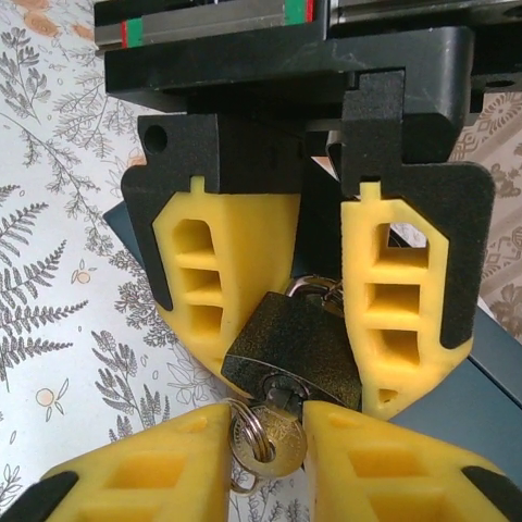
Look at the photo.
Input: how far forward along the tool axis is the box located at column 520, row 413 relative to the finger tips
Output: 1.8 centimeters
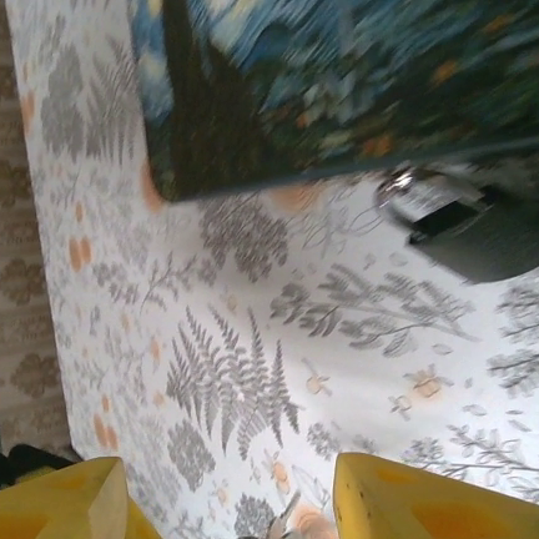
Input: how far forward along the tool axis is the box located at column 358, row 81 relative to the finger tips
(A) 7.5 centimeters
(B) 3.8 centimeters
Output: B
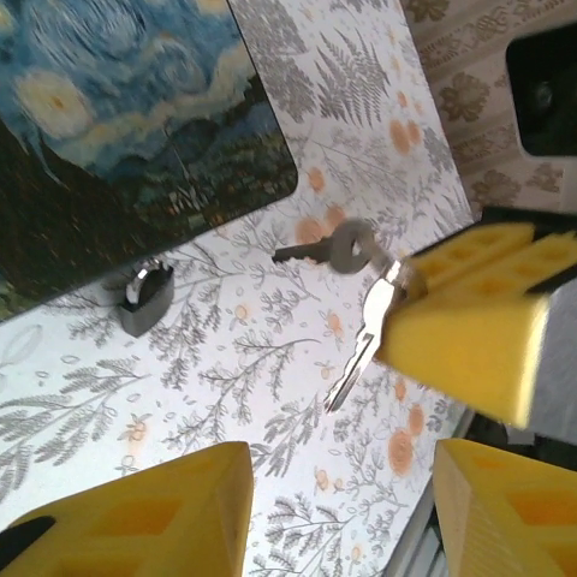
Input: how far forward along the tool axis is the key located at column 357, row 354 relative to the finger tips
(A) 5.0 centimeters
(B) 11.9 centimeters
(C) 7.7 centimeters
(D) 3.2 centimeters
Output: D
